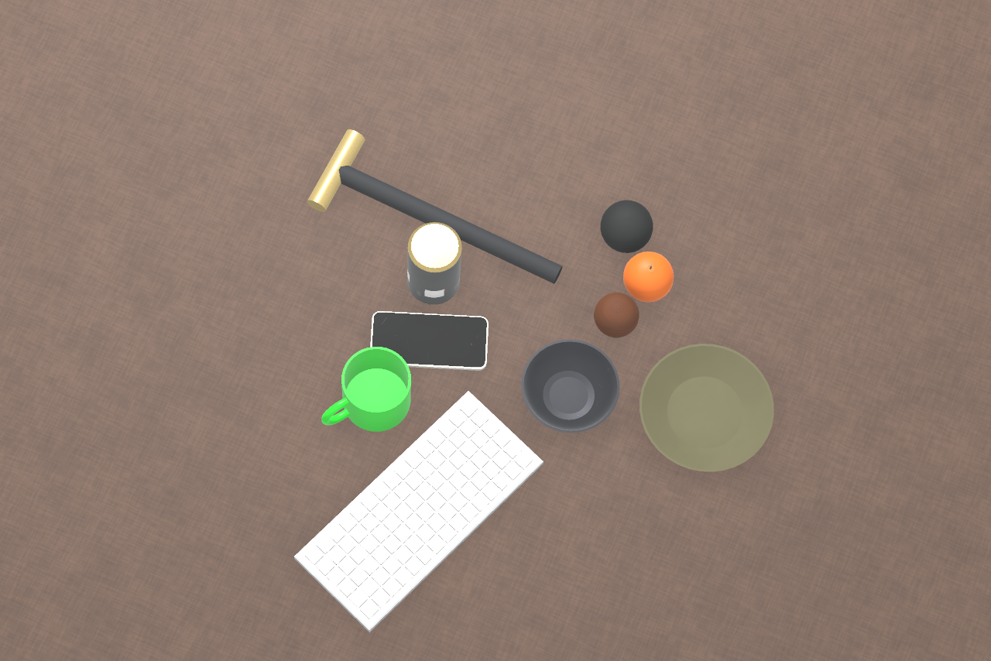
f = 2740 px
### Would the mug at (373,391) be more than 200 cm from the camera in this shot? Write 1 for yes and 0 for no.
1

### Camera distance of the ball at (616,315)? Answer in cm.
339 cm

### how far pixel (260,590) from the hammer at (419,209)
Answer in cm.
53 cm

